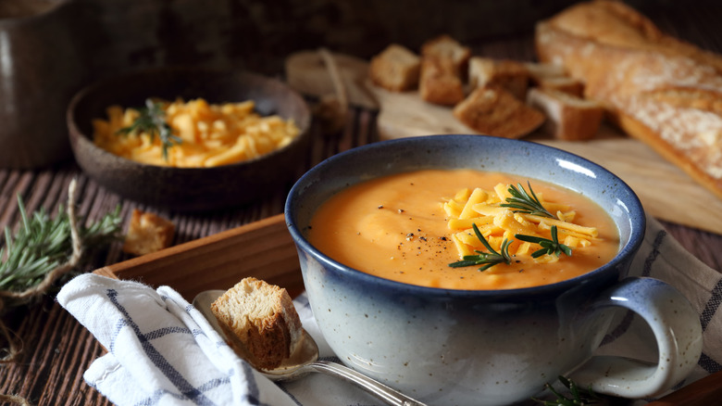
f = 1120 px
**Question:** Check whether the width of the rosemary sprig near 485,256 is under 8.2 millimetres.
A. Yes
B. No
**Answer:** B

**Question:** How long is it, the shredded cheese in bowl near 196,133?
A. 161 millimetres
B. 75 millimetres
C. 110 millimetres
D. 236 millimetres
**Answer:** C

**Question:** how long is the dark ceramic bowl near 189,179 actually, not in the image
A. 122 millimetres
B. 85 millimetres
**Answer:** A

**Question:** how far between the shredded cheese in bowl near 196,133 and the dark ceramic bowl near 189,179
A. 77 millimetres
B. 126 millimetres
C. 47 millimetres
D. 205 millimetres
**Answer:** C

